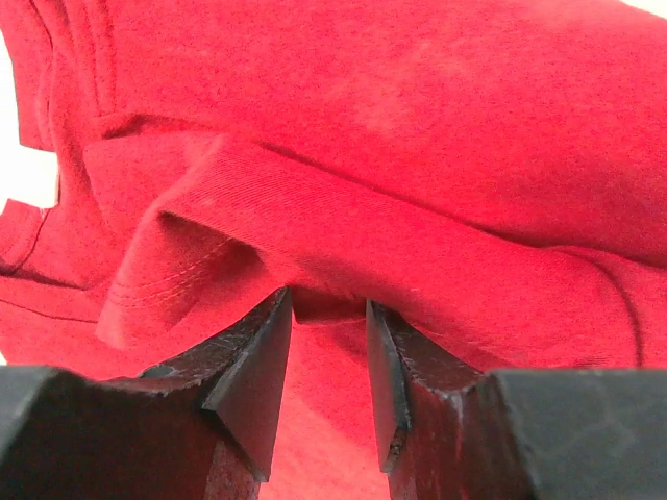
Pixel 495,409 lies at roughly 3.4 cm from the camera.
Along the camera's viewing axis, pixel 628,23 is 10.1 cm out.
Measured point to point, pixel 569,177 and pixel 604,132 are 1.4 cm apart.
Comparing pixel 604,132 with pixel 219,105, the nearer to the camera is pixel 604,132.
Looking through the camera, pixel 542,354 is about 10.8 cm away.
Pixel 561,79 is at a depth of 10.5 cm.
